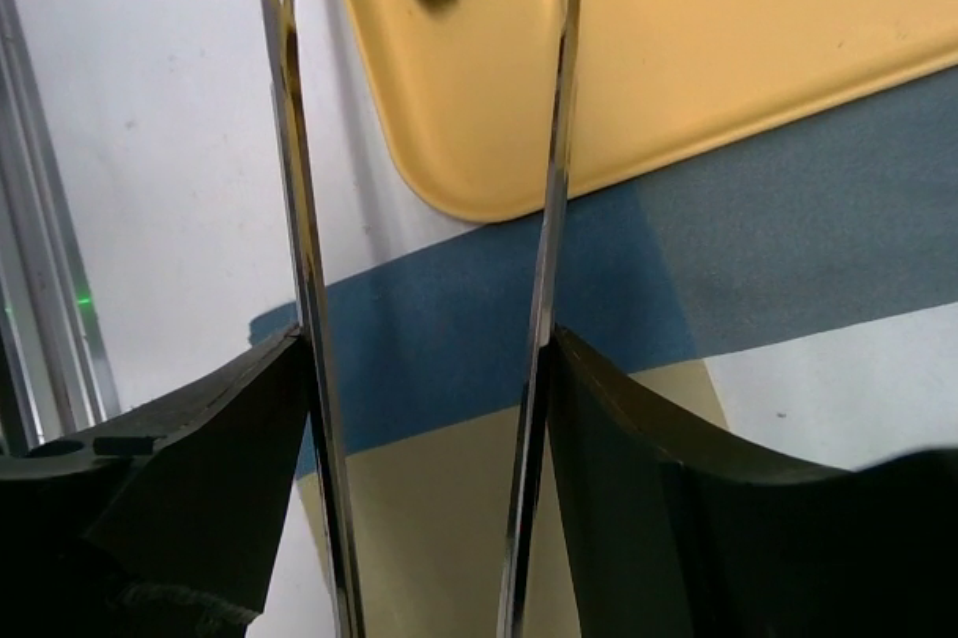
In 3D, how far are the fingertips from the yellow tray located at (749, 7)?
129 mm

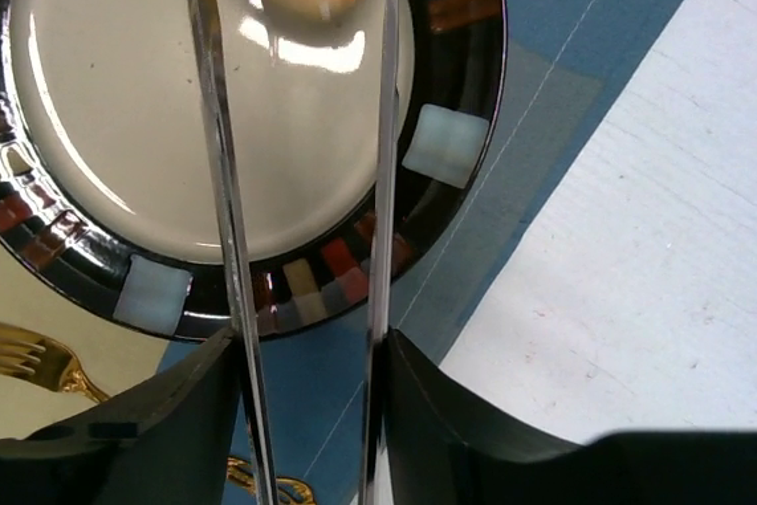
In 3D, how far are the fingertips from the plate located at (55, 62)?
159 mm

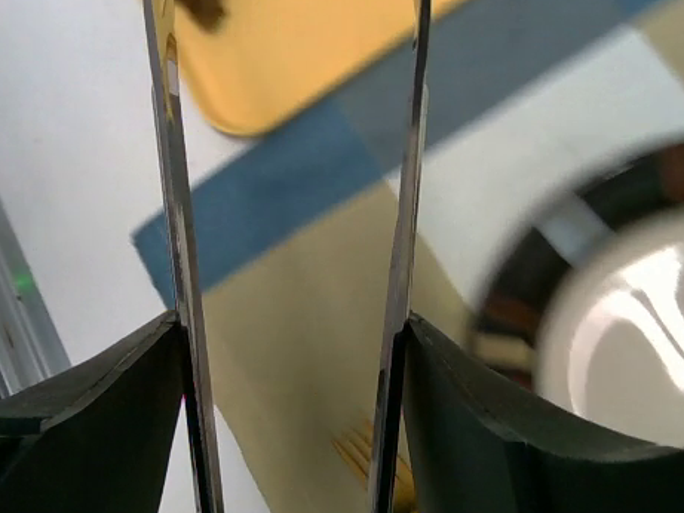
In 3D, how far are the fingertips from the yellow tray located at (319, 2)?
240 mm

